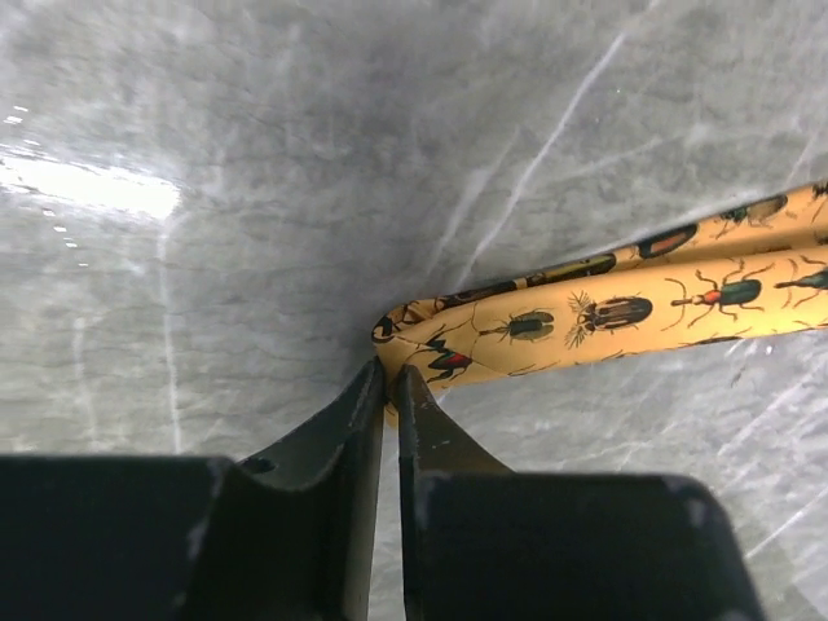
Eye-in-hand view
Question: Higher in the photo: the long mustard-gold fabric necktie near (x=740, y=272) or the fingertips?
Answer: The long mustard-gold fabric necktie near (x=740, y=272)

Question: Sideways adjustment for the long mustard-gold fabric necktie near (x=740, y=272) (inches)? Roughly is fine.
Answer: 4 inches to the right

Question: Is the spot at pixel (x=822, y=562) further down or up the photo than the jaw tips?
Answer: Down

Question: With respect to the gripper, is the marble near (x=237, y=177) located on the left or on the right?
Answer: Left

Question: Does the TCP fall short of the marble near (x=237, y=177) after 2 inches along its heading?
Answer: No

